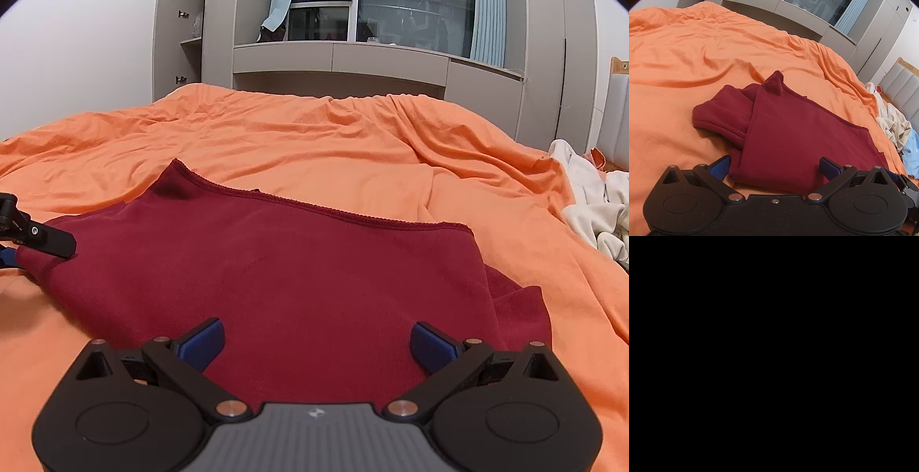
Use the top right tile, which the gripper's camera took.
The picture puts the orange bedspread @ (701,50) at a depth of 32.9 centimetres.
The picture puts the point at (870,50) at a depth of 134.2 centimetres.
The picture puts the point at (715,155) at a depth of 12.1 centimetres.
